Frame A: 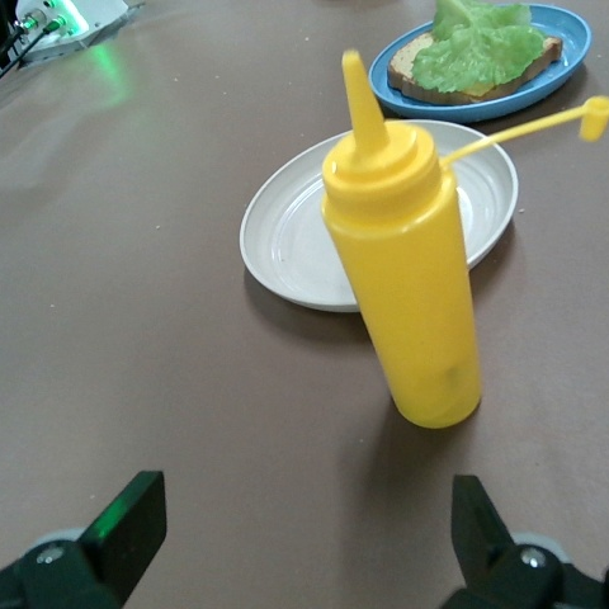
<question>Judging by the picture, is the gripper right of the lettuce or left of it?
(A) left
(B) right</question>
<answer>A</answer>
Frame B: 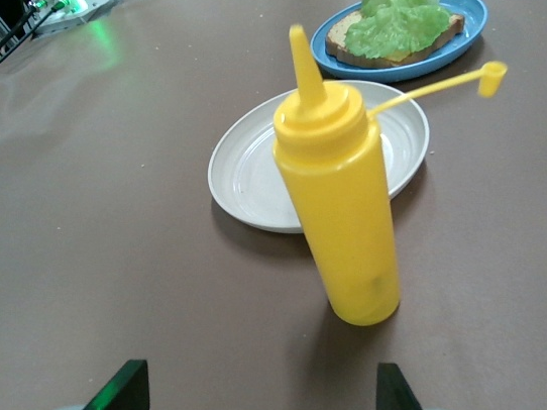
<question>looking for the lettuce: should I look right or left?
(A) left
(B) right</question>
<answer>B</answer>
